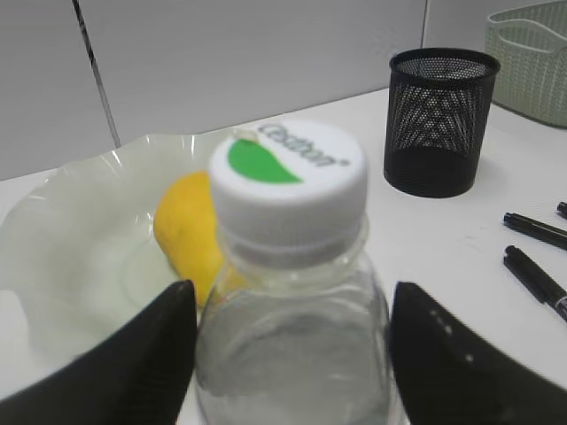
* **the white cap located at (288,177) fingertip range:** 5.7 centimeters.
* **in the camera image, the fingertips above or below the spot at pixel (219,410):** Above.
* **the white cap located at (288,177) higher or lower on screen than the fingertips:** Higher.
